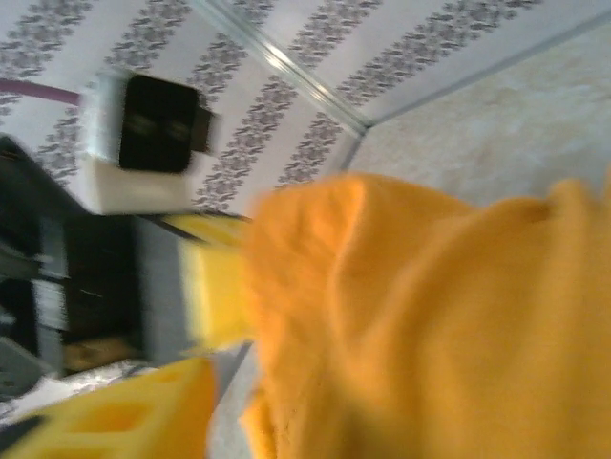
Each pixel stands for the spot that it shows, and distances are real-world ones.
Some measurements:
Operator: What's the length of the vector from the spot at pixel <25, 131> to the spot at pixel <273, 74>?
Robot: 484 millimeters
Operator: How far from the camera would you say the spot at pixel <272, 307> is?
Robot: 120 millimeters
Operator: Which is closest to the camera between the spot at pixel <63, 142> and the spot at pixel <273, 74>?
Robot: The spot at pixel <63, 142>
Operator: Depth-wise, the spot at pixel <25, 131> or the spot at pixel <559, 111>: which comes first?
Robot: The spot at pixel <559, 111>
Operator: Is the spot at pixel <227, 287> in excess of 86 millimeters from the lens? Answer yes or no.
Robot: Yes
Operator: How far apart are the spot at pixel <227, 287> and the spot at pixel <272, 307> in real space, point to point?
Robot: 16 millimeters
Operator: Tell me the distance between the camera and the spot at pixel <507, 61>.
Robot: 526 millimeters
